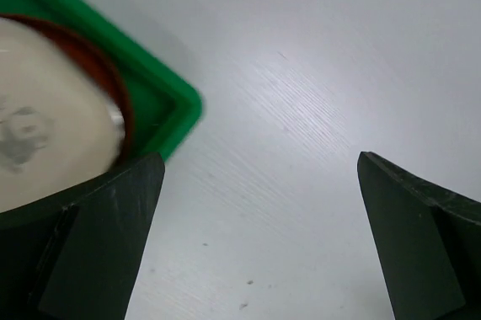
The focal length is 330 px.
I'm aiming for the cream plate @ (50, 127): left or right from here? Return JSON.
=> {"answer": "left"}
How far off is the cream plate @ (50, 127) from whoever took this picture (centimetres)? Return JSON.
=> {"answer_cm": 26.6}
